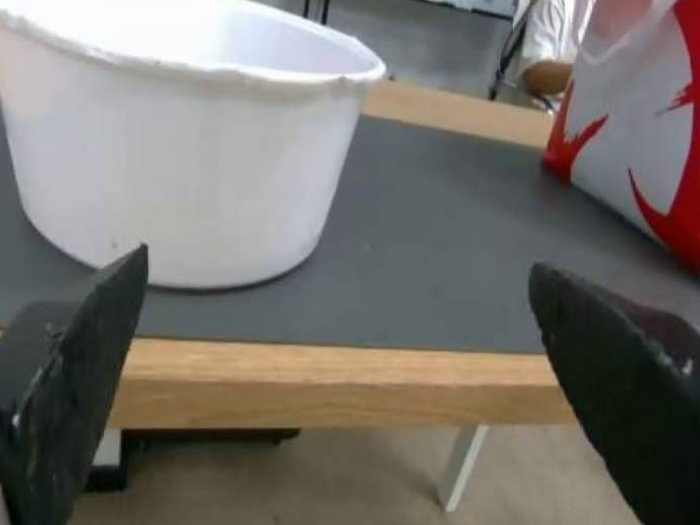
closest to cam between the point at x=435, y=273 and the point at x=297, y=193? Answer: The point at x=297, y=193
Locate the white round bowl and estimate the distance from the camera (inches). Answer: x=167, y=119, 8.4 inches
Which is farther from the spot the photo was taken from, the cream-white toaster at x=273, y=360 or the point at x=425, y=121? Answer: Not visible
